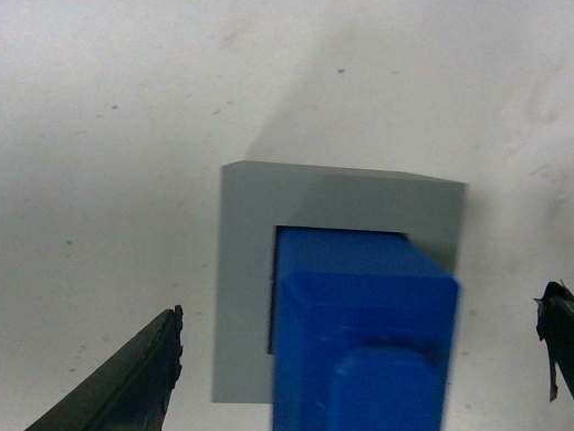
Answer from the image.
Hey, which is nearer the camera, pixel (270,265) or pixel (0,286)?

Pixel (270,265) is nearer the lens.

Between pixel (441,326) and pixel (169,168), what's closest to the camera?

Pixel (441,326) is closer to the camera.

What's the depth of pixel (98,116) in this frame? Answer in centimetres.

Looks like 22.0 centimeters.

